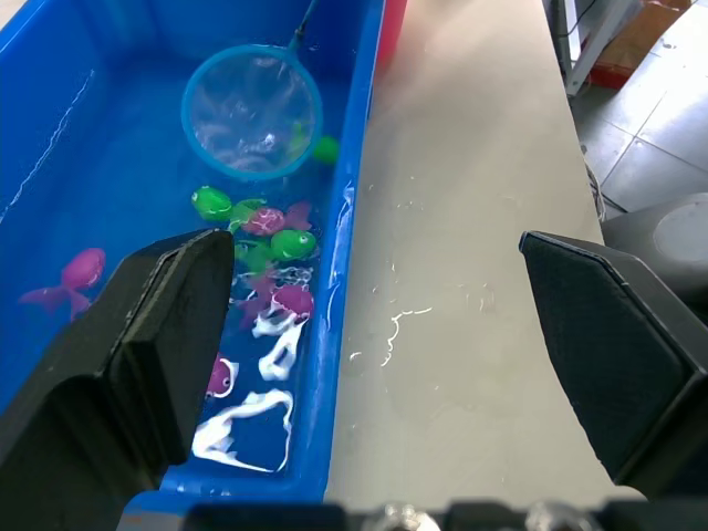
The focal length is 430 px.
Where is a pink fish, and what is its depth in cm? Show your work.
Position in the image: (267, 221)
Endpoints: (244, 223), (308, 216)
Size in the image = √((308 - 244)² + (223 - 216)²) = 64 px
Physical size ≈ 3.6 cm
Distance = focal length · physical size / size in the image = 430 · 3.6 / 64 = 24.2 cm
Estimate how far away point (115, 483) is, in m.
0.061
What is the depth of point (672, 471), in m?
0.060
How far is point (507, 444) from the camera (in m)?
0.215
